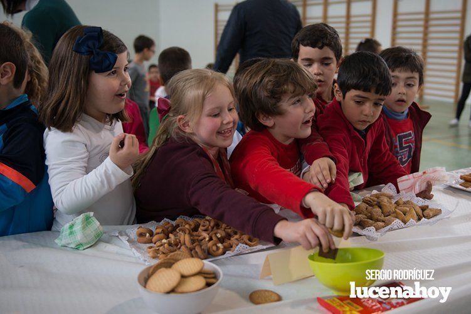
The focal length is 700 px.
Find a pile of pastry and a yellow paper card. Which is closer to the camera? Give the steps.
Pile of pastry: at (192, 238), depth ~ 144.9 cm
Yellow paper card: at (291, 263), depth ~ 129.6 cm
Comparison: 129.6 < 144.9
Closer: yellow paper card
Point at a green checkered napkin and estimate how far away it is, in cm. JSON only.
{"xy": [80, 232], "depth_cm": 144.9}
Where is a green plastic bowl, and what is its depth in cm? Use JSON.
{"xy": [346, 268], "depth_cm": 120.1}
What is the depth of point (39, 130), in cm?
163.6
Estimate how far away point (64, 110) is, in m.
1.609
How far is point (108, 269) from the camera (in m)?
1.351
